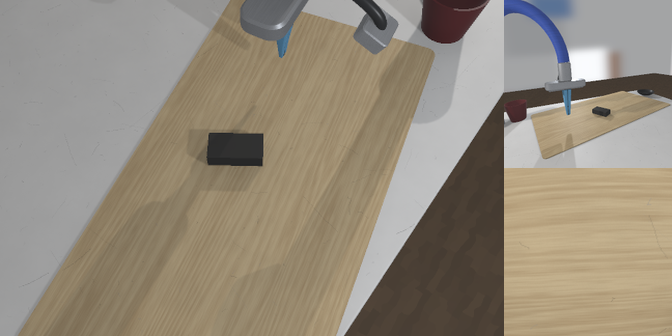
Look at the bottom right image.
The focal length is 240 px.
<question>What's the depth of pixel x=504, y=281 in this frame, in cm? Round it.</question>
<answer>Approx. 14cm</answer>
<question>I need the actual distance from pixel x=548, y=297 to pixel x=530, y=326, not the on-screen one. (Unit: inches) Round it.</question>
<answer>Approx. 1in</answer>
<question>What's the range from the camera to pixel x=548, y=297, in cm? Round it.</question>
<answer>Approx. 14cm</answer>
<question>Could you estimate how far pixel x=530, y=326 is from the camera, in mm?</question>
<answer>Approx. 151mm</answer>
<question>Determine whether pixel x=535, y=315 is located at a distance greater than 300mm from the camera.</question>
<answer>No</answer>
